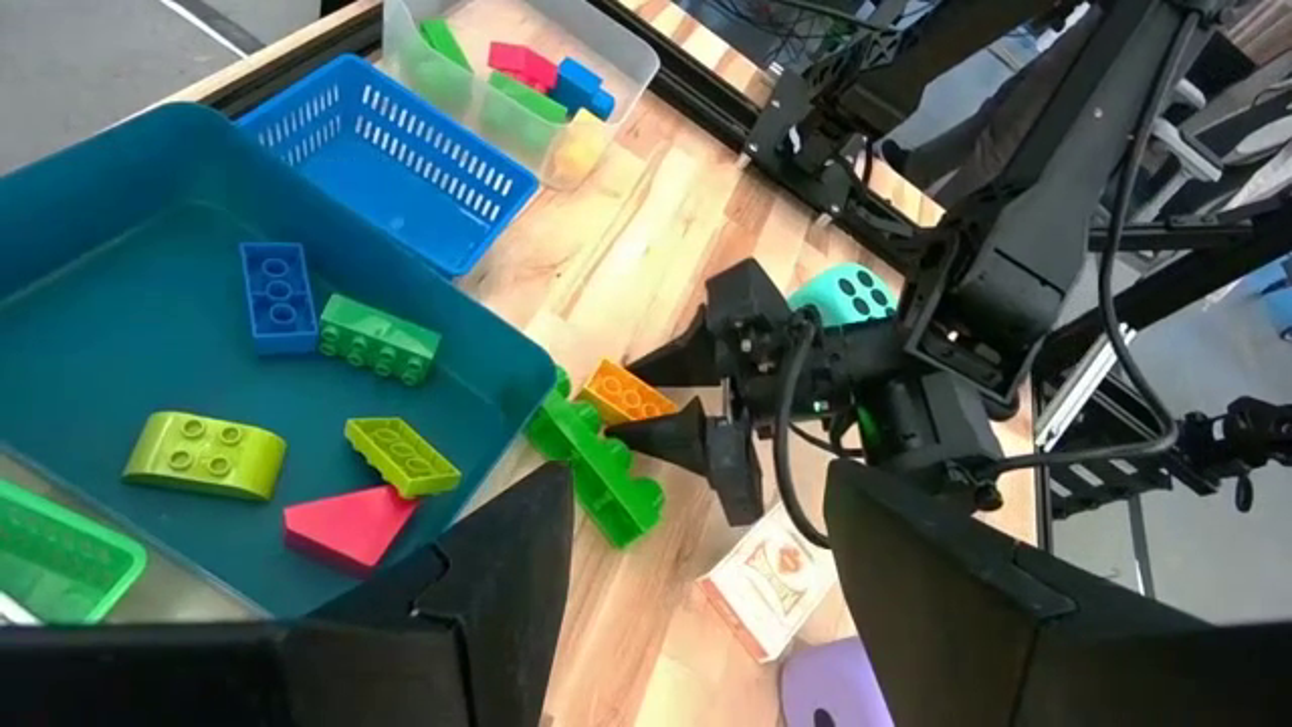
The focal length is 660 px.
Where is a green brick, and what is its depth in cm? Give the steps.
Pixel: (384, 344)
Opposite edges: (321, 320), (430, 362)
Apparent size = √((430 - 321)² + (362 - 320)²) = 117 px
Actual size ≈ 6.2 cm
Depth = focal length · actual size / apparent size = 660 · 6.2 / 117 = 35.0 cm
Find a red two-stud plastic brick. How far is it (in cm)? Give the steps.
Pixel: (513, 59)
Opposite edges: (491, 48), (556, 80)
Apparent size = √((556 - 491)² + (80 - 48)²) = 72 px
Actual size ≈ 5.7 cm
Depth = focal length · actual size / apparent size = 660 · 5.7 / 72 = 52.2 cm
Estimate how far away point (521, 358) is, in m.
0.382
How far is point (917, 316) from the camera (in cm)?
34.0
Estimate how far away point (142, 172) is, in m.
0.348
